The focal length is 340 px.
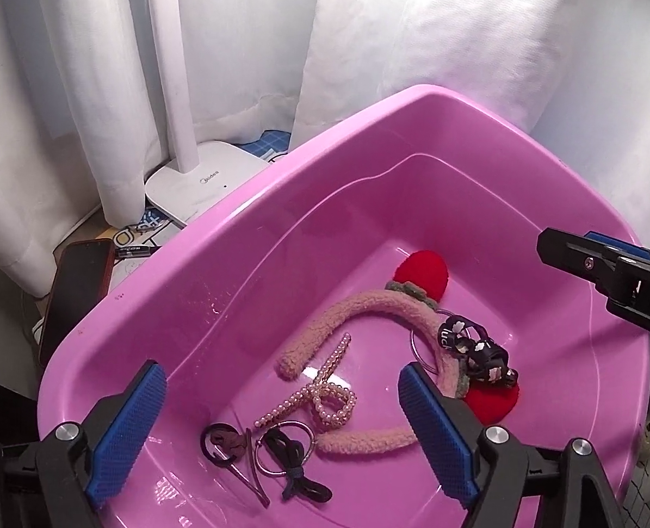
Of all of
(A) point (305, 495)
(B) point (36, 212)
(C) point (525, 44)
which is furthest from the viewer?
(B) point (36, 212)

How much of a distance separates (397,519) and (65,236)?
478 mm

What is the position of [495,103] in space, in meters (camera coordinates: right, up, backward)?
(0.148, 0.134, -0.232)

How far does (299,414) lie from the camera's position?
0.862 ft

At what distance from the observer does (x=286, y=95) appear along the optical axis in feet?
1.438

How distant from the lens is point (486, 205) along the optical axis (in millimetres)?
286

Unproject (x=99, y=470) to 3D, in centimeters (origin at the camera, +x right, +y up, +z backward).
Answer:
(-5.1, -4.9, -5.4)

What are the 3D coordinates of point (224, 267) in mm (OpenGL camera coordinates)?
(-47, -1, -151)

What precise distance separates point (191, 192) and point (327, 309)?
213mm

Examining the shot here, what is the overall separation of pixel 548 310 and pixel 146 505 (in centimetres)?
35.8

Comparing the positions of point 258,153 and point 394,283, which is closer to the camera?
point 394,283

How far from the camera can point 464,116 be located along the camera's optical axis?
24.9 cm

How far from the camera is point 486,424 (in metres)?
0.248

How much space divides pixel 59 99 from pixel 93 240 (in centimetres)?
17.3

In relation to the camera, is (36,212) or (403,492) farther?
(36,212)

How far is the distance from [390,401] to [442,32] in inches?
12.51

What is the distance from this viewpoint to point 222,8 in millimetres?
253

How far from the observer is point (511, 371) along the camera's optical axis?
0.803 ft

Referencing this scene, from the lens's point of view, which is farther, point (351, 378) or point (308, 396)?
point (351, 378)

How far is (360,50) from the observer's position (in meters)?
0.306

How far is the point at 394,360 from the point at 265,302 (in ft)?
0.506

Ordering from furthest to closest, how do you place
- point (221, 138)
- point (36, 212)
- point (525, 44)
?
point (221, 138), point (36, 212), point (525, 44)

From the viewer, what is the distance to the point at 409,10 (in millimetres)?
217
